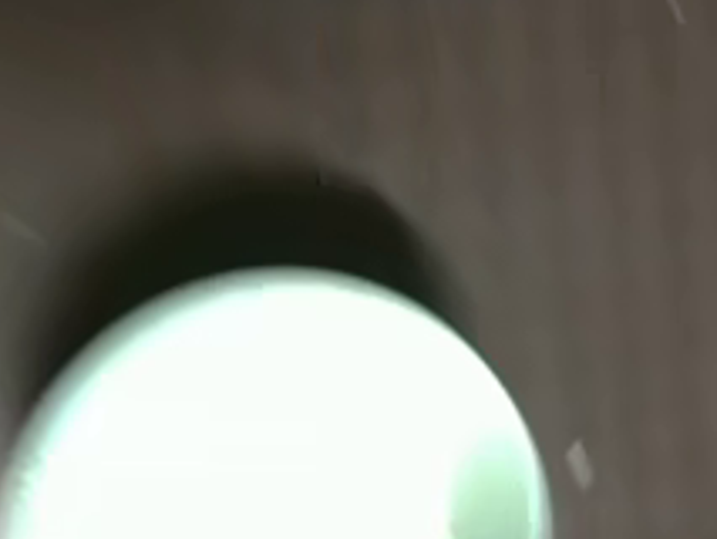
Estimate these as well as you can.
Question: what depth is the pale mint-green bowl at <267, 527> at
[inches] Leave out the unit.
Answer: 10.8

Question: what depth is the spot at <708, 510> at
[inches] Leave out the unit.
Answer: 12.6

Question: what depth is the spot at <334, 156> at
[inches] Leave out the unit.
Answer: 10.9

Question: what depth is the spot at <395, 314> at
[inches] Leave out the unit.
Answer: 9.6

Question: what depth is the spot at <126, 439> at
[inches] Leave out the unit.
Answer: 10.3

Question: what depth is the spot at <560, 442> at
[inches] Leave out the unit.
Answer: 11.9

